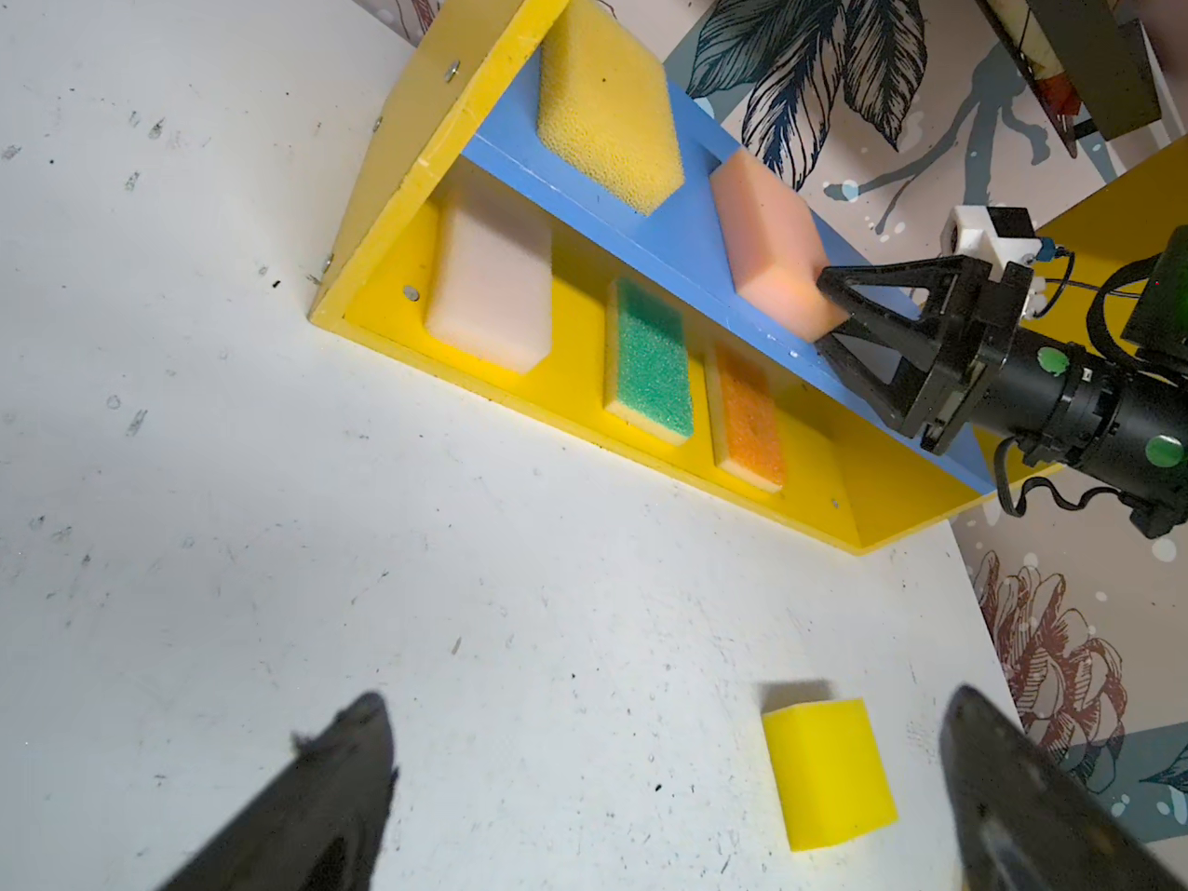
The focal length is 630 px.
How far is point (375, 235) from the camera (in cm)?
28.6
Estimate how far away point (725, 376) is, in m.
0.535
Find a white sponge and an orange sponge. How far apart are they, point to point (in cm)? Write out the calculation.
White sponge: at (491, 287), depth ~ 37.4 cm
Orange sponge: at (776, 251), depth ~ 34.6 cm
Offset across the image ~ 16.5 cm
Depth offset = 37.4 - 34.6 = 2.8 cm
Distance = sqrt(offset across the image**2 + depth offset**2) = sqrt(16.5**2 + 2.8**2) = 16.7 cm
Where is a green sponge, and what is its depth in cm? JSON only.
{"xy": [645, 337], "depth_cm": 47.5}
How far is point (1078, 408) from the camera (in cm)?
31.4
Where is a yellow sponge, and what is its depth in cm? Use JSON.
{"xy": [838, 803], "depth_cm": 38.4}
